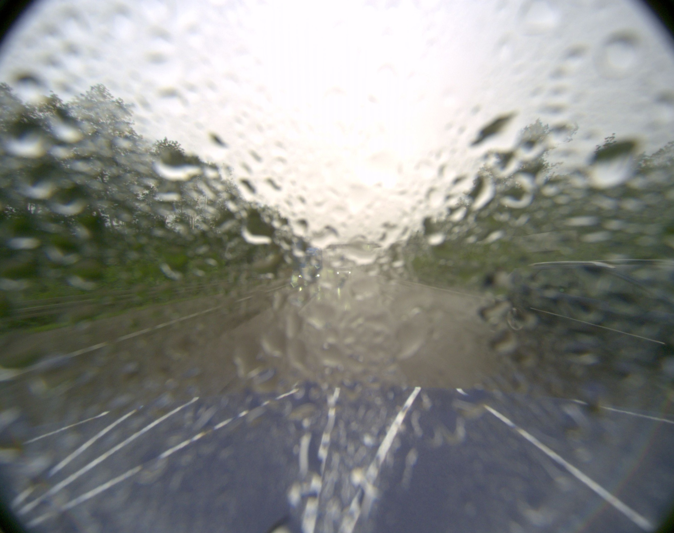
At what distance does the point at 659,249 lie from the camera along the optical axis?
17.3 feet

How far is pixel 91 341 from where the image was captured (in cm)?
604

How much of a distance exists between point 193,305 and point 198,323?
17.2 ft

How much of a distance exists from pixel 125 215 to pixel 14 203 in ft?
32.5

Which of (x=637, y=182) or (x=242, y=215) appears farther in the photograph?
(x=242, y=215)

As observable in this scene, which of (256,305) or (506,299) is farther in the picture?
(256,305)

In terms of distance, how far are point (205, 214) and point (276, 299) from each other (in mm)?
40040

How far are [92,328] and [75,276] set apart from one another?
828 inches

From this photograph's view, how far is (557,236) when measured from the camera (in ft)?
58.4

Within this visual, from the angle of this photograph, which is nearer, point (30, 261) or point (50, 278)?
point (50, 278)

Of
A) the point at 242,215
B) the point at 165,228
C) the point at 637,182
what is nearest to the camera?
the point at 637,182

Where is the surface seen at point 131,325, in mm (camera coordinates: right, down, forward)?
(-6771, 1855, 7771)

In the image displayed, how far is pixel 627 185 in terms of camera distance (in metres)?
25.8

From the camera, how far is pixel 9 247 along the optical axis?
3104 cm

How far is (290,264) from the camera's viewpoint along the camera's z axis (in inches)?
2487

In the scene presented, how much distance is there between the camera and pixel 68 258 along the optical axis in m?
31.8

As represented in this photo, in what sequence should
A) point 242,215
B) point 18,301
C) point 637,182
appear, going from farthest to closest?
1. point 242,215
2. point 637,182
3. point 18,301

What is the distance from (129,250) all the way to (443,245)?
7564 cm

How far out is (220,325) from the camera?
7.41 metres

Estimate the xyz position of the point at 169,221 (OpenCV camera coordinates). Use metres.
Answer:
(-29.18, -8.14, 40.87)

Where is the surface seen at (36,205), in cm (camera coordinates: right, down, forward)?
(-4461, -941, 3499)

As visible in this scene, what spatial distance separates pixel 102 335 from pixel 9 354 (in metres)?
1.51

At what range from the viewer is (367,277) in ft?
10.0
